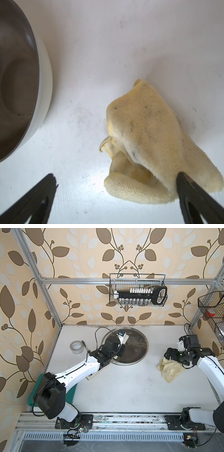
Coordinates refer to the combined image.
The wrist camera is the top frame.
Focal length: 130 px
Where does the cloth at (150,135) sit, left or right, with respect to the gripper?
right
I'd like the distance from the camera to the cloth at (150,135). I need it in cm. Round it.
12
